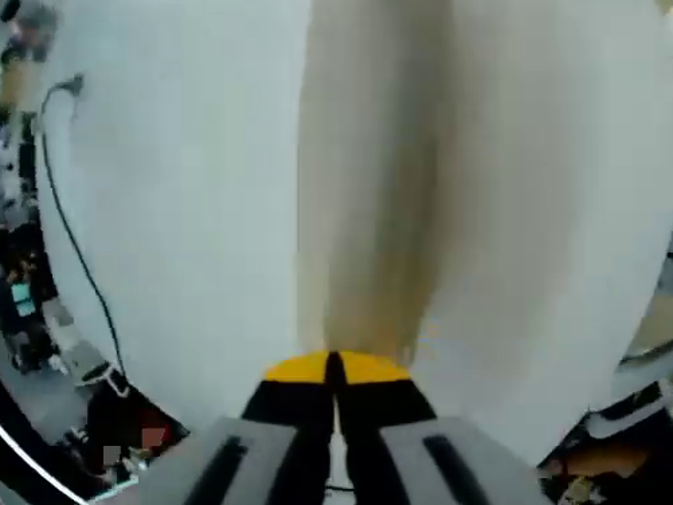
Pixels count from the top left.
Input: Report the depth value at the white table at <198, 177>.
(1) 27 centimetres (2) 46 centimetres (3) 16 centimetres (4) 9 centimetres
Output: 3
Input: How far does the camera sit from the point at <136, 40>?
(1) 4 centimetres (2) 10 centimetres (3) 15 centimetres (4) 6 centimetres
Output: 3
Input: Find the real distance, not the image one, between the white table at <198, 177> and the point at <243, 179>.
(1) 4 centimetres (2) 7 centimetres (3) 2 centimetres
Output: 1
Input: From the camera's point of view, is the point at <243, 179> more than 6 centimetres away?
(1) Yes (2) No
Output: 1
Input: Guess how far the point at <438, 367> is from the lens.
(1) 14 centimetres (2) 24 centimetres
Output: 1
Input: Tell me the distance from the camera to the point at <547, 188>.
(1) 9 centimetres (2) 6 centimetres
Output: 1
